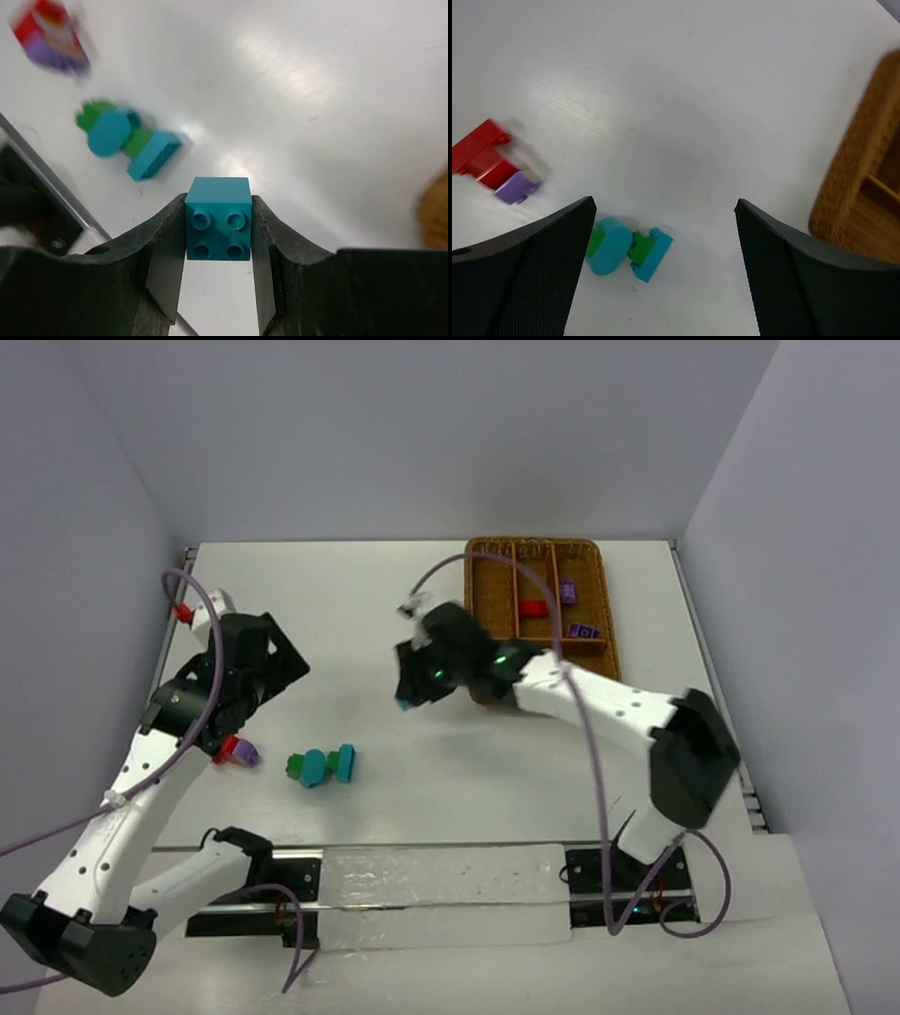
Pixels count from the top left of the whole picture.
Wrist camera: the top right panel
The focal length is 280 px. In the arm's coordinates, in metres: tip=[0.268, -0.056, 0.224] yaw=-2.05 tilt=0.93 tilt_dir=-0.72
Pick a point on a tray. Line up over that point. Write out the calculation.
Tray: pixel (857, 183)
Going straight down, the gripper lands at: (618, 185)
Offset right in the picture ≈ 0.338 m
Offset up in the picture ≈ 0.004 m
Picture right, in the arm's axes = (cos(yaw), sin(yaw)) = (cos(-2.05), sin(-2.05)) = (-0.461, -0.887)
Picture up, in the arm's axes = (-sin(yaw), cos(yaw)) = (0.887, -0.461)
Move = offset right * picture right + offset up * picture up = 0.338 * (-0.461, -0.887) + 0.004 * (0.887, -0.461) = (-0.152, -0.302) m
Target = tip + move = (0.268, -0.056) + (-0.152, -0.302) = (0.116, -0.358) m
Length of the move = sqrt((-0.152)^2 + (-0.302)^2) = 0.338 m
Already lined up (within 0.02 m)? 0.338 >= 0.02, so no
